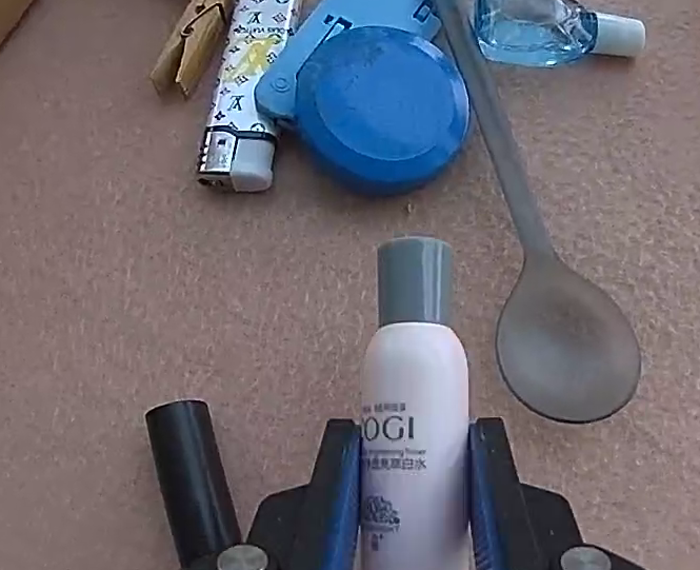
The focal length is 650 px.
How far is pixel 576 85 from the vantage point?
190mm

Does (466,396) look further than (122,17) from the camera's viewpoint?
No

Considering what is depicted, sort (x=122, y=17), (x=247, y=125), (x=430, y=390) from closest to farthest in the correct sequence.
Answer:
(x=430, y=390) → (x=247, y=125) → (x=122, y=17)

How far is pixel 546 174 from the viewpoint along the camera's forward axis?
18.0cm

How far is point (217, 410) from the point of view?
0.547ft

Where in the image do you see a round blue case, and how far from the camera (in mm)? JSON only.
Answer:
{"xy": [384, 110], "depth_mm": 173}

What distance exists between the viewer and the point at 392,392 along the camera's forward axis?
0.362 feet

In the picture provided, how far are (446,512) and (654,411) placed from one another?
77mm

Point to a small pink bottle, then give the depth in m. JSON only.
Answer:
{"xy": [416, 447], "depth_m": 0.107}

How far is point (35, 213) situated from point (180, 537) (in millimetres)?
117

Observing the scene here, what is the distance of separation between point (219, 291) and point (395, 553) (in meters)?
0.096

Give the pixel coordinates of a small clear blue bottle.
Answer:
(542, 25)

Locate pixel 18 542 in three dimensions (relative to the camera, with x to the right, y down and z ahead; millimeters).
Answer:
(-96, 73, 159)

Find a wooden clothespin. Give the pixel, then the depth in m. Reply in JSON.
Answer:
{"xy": [197, 25], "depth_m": 0.203}

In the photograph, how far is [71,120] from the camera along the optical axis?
0.209m

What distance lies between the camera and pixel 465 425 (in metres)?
0.113

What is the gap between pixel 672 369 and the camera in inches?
6.12

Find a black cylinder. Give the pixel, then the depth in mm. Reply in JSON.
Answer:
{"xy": [192, 468], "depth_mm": 148}

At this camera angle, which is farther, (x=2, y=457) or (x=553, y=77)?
(x=553, y=77)

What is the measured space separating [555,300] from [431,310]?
0.179 feet

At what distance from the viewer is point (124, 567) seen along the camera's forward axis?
15.4 cm

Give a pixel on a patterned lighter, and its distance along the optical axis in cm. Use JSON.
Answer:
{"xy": [247, 83], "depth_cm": 19.2}

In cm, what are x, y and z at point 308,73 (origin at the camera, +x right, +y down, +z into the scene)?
(-1.2, -5.8, 17.3)
